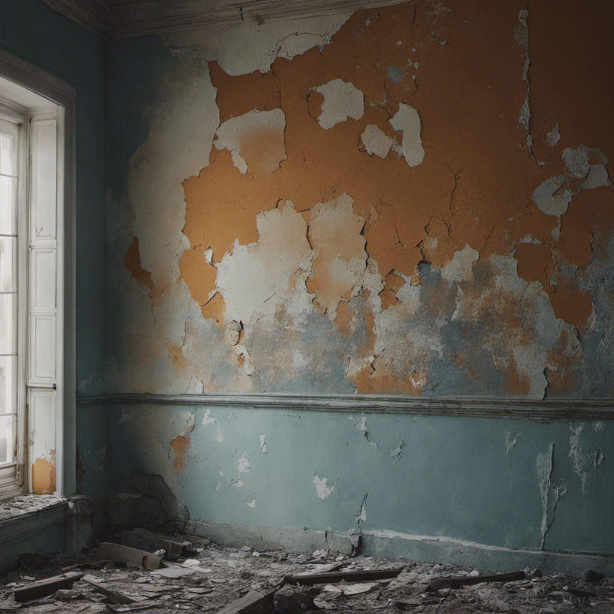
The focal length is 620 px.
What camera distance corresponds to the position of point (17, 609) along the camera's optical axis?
269cm

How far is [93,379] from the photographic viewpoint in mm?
3814

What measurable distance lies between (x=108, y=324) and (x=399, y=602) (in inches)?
93.6

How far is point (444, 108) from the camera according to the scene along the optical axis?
336cm

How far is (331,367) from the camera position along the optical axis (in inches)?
138

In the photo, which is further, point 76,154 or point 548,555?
point 76,154

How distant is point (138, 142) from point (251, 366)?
62.8 inches

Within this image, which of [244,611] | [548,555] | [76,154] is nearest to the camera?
[244,611]

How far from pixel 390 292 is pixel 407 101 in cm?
105

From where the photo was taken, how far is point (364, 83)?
3.48 m

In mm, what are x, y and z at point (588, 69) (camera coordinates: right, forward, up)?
(1414, 3133, 1194)

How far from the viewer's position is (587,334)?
3121 millimetres

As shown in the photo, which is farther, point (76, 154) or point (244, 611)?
point (76, 154)

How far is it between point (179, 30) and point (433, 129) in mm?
1713

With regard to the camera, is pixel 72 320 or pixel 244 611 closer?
pixel 244 611

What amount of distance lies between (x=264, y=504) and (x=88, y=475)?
108 cm

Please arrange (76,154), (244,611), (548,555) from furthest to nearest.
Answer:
(76,154), (548,555), (244,611)

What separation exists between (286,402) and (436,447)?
87cm

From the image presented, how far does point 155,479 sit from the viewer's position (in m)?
3.82

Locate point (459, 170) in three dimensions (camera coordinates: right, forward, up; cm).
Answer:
(81, 333, 73)

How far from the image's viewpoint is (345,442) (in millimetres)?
3473

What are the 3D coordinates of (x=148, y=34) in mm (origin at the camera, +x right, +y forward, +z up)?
(-995, 3914, 1710)

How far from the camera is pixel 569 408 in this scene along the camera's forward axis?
311cm
